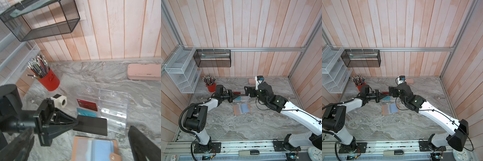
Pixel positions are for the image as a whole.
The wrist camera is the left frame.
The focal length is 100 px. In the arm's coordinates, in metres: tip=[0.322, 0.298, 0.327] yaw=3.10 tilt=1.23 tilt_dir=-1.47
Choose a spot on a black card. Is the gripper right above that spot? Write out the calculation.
Black card: at (89, 126)
Where the gripper would land: (115, 159)
Gap right in the image ≈ -0.039 m
Gap up in the image ≈ 0.054 m
Image right, in the arm's axes = (cos(yaw), sin(yaw)) = (cos(3.10), sin(3.10)) = (-0.999, 0.042)
Image up, in the arm's axes = (-sin(yaw), cos(yaw)) = (-0.042, -0.999)
Move = gap right × image right + gap up × image up = -0.039 × (-0.999, 0.042) + 0.054 × (-0.042, -0.999) = (0.037, -0.056) m
Goal = tip + move = (0.322, 0.298) + (0.037, -0.056) = (0.359, 0.242) m
Length of the move = √(0.037² + (-0.056)²) = 0.067 m
Lined up (within 0.02 m)? 0.067 ≥ 0.02, so no
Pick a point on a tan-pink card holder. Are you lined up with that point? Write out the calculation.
Tan-pink card holder: at (94, 152)
Where the gripper would land: (115, 159)
Gap right in the image ≈ -0.070 m
Gap up in the image ≈ 0.022 m
Image right, in the arm's axes = (cos(yaw), sin(yaw)) = (cos(3.10), sin(3.10)) = (-0.999, 0.042)
Image up, in the arm's axes = (-sin(yaw), cos(yaw)) = (-0.042, -0.999)
Move = gap right × image right + gap up × image up = -0.070 × (-0.999, 0.042) + 0.022 × (-0.042, -0.999) = (0.069, -0.025) m
Goal = tip + move = (0.322, 0.298) + (0.069, -0.025) = (0.391, 0.273) m
Length of the move = √(0.069² + (-0.025)²) = 0.073 m
Lined up (within 0.02 m)? 0.073 ≥ 0.02, so no
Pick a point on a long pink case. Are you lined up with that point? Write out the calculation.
Long pink case: at (150, 72)
Where the gripper would land: (115, 159)
Gap right in the image ≈ 0.206 m
Gap up in the image ≈ 0.273 m
Image right, in the arm's axes = (cos(yaw), sin(yaw)) = (cos(3.10), sin(3.10)) = (-0.999, 0.042)
Image up, in the arm's axes = (-sin(yaw), cos(yaw)) = (-0.042, -0.999)
Move = gap right × image right + gap up × image up = 0.206 × (-0.999, 0.042) + 0.273 × (-0.042, -0.999) = (-0.217, -0.264) m
Goal = tip + move = (0.322, 0.298) + (-0.217, -0.264) = (0.105, 0.034) m
Length of the move = √((-0.217)² + (-0.264)²) = 0.342 m
Lined up (within 0.02 m)? 0.342 ≥ 0.02, so no
